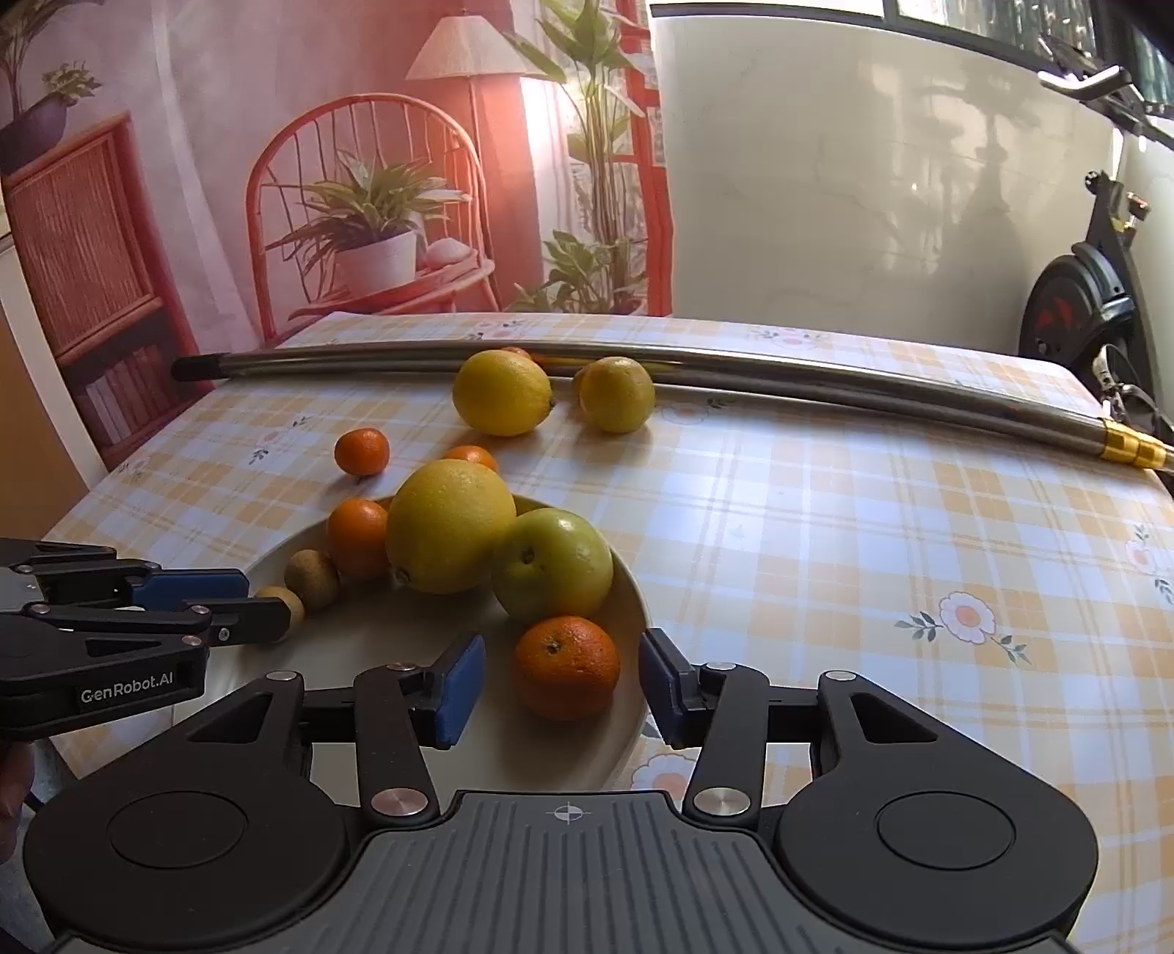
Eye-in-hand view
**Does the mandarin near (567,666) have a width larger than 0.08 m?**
No

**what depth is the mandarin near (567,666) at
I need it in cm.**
About 17.4 cm

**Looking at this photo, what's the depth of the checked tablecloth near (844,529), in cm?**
About 24.8 cm

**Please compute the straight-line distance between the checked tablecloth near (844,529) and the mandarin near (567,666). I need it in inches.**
About 6.4 in

